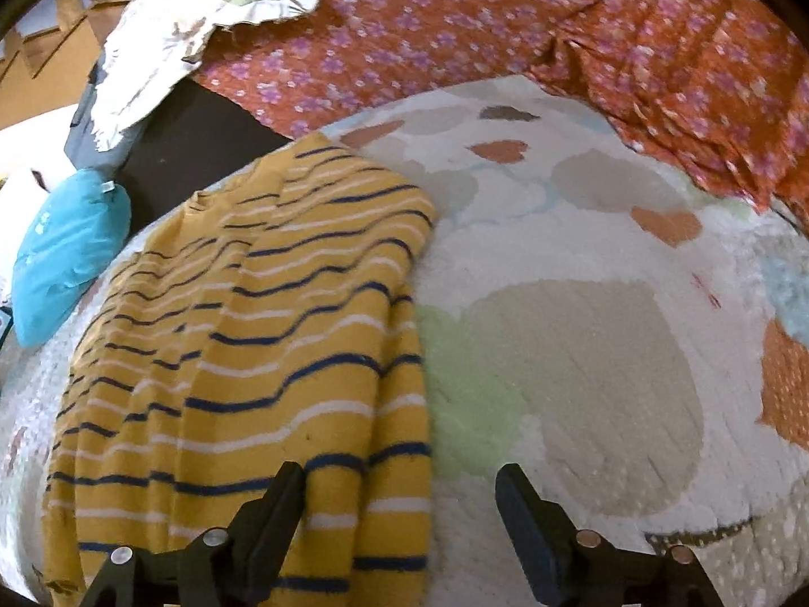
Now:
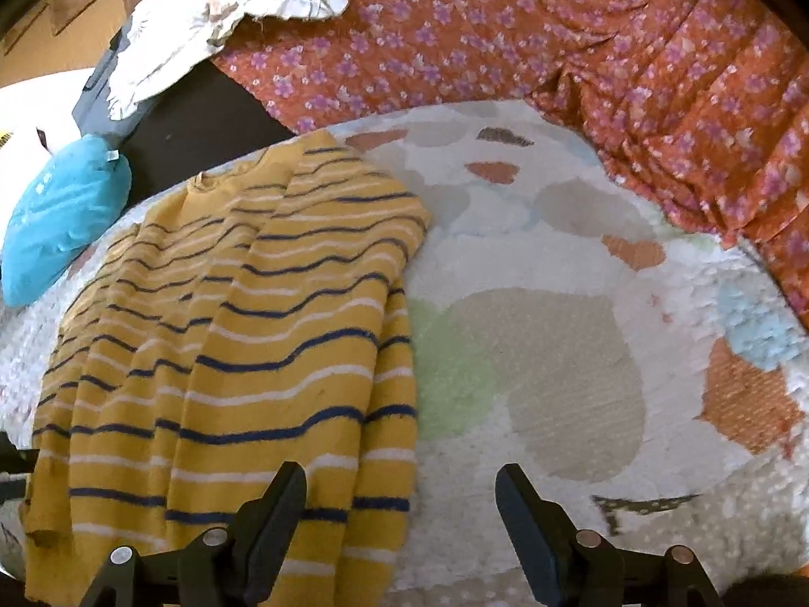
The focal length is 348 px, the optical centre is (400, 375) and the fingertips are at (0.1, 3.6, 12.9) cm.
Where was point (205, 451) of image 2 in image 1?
[200, 504]
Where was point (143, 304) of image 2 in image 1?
[141, 339]
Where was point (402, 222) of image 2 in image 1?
[402, 218]
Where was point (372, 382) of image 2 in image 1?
[373, 417]
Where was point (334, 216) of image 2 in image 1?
[328, 221]
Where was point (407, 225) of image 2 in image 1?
[408, 220]
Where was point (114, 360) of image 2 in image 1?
[113, 404]
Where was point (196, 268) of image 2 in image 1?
[190, 294]
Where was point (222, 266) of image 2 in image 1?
[212, 291]
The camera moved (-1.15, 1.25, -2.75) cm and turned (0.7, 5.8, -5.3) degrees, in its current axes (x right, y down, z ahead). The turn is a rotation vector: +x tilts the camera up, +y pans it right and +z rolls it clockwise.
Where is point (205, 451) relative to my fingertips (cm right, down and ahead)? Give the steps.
In image 1: (200, 504)
Lens distortion: too large to triangulate
Depth by eye ≈ 14.2 cm
Right of the camera ≈ -9.2 cm
Down from the camera ≈ 3.6 cm
From the fingertips = (right, down, depth) − fingertips = (-9.2, 3.6, 14.2) − (0.1, 3.6, 12.9) = (-9.3, 0.0, 1.3) cm
Would closing now pinch that exact spot? no
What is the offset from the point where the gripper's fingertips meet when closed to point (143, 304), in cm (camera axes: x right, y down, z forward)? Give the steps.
In image 1: (141, 339)
Lens distortion: large, but it mostly cancels out here
Corrected for the turn = (141, 339) rotated by (-0.7, -5.8, 5.3) degrees = (87, 313)
Disparity in x = 87 − 143 = -56 px
Pixels from centre = 87 − 400 = -313 px
Depth = (focal length × move right − pixels from centre × move ahead) / disparity = (348 × (-1.15) − (-313) × (-2.75)) / (-56) = (-400.2 − 860.75) / (-56) = -1260.95 / (-56) = 22.5 cm
Right of the camera ≈ -21.2 cm
Down from the camera ≈ -5.8 cm
From the fingertips = (right, down, depth) − fingertips = (-21.2, -5.8, 22.5) − (0.1, 3.6, 12.9) = (-21.3, -9.4, 9.6) cm
Would closing now pinch that exact spot? no
